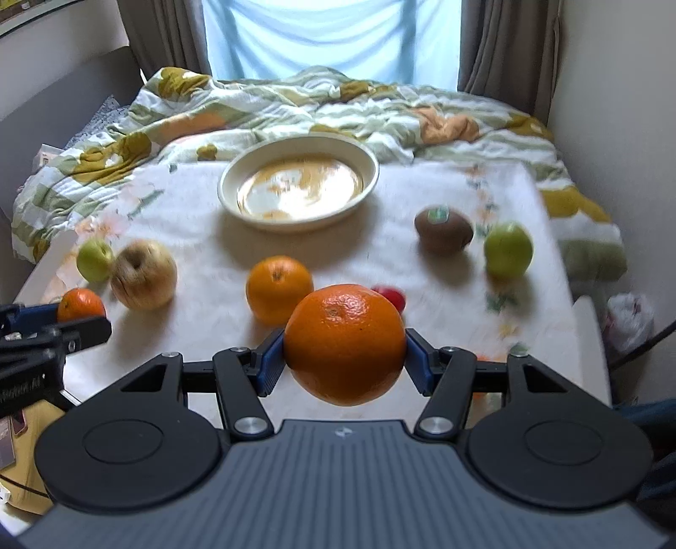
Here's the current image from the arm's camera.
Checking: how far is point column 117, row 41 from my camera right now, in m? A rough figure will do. 1.04 m
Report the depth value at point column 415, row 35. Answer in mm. 1177 mm
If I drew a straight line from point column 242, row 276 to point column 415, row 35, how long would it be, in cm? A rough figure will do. 145 cm
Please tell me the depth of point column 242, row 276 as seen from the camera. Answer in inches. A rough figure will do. 12 in
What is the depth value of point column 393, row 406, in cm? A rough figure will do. 21 cm
